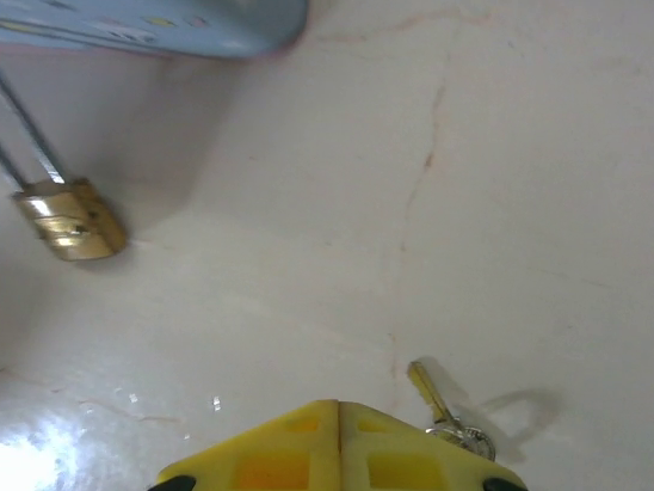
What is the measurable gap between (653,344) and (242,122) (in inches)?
4.70

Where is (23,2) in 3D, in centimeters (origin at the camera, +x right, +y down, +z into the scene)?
(-6.0, -4.8, 9.3)

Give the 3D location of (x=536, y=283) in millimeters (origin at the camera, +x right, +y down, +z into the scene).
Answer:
(51, 9, 112)

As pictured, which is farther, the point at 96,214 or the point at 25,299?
the point at 25,299

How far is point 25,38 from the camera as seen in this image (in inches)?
5.50

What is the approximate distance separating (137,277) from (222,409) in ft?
0.17

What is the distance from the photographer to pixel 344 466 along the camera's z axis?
6.6 centimetres

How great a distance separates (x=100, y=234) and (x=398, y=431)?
0.11 metres

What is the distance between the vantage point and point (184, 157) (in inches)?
5.79

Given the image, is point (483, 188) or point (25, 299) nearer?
point (483, 188)

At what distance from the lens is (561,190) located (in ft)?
0.35

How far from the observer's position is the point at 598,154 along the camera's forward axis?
0.10 m

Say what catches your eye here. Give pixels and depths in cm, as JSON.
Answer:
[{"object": "small brass-gold padlock", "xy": [68, 221], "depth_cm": 14.5}, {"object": "tiny flat silver key", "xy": [431, 391], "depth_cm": 12.5}]

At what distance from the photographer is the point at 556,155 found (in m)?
0.11

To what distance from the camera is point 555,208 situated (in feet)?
0.35

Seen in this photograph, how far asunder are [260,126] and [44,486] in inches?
7.14

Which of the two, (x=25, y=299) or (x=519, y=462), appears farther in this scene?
(x=25, y=299)

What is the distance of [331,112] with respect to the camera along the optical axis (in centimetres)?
12.7
